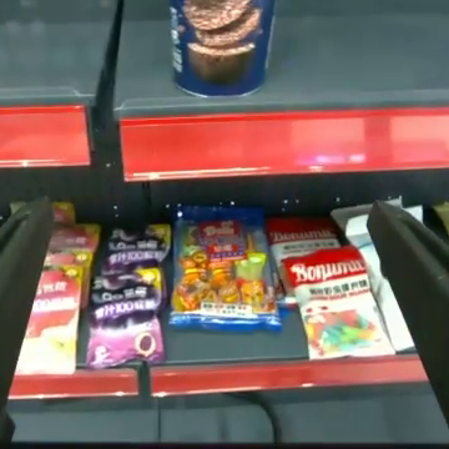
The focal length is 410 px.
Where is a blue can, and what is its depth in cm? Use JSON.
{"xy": [221, 26], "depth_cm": 23.3}
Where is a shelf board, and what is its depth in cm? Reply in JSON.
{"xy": [384, 79], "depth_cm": 28.1}
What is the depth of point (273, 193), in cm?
74.6
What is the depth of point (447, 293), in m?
0.091
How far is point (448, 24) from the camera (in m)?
0.351
